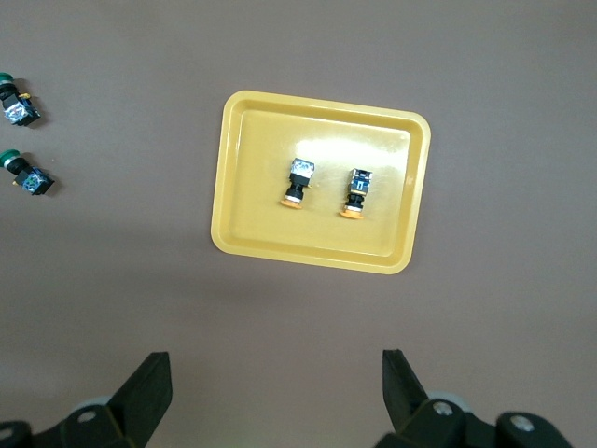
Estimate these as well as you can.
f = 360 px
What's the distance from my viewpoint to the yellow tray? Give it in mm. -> 613 millimeters, roughly.
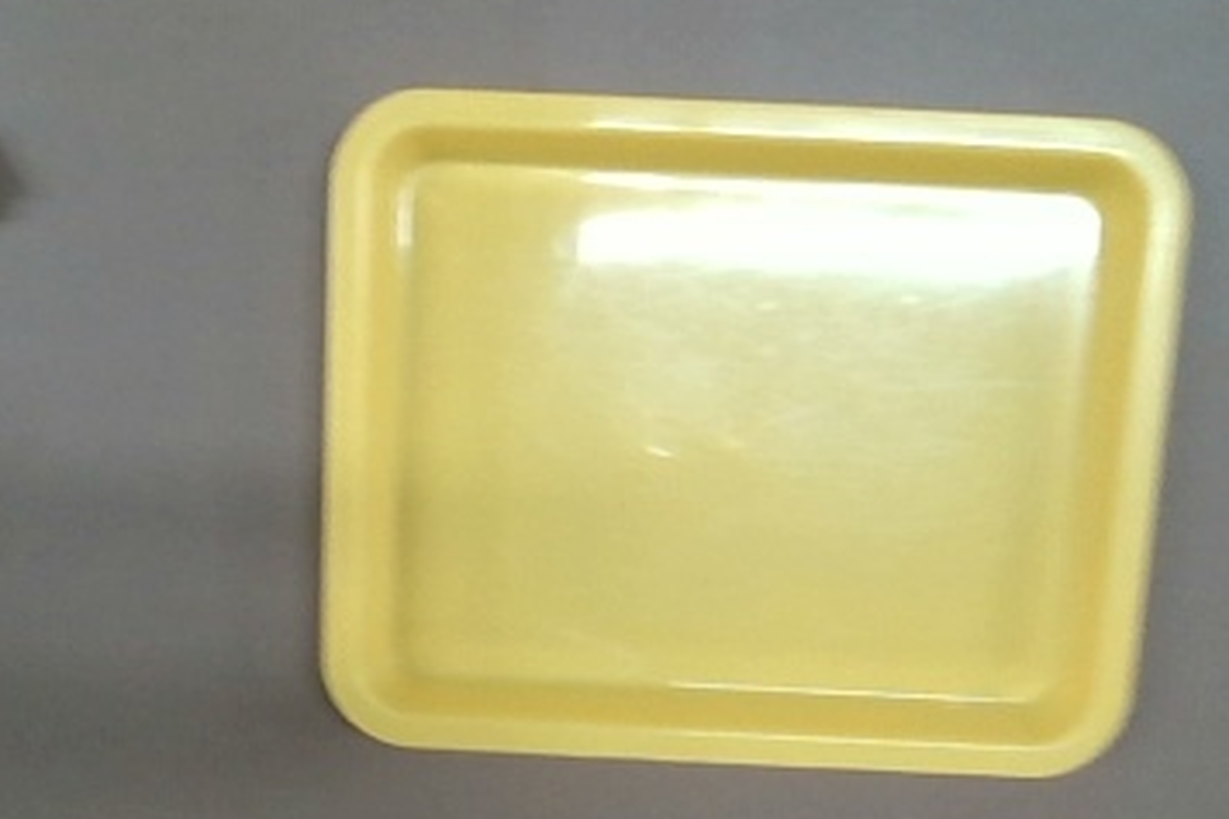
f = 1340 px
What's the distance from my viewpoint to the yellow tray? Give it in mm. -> 559 millimeters, roughly.
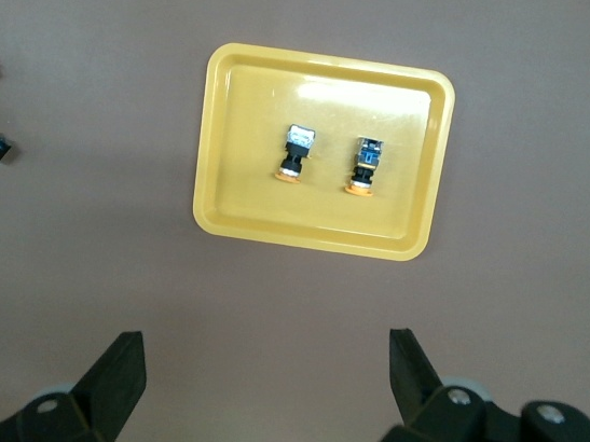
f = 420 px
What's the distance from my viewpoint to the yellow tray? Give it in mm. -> 598 millimeters, roughly.
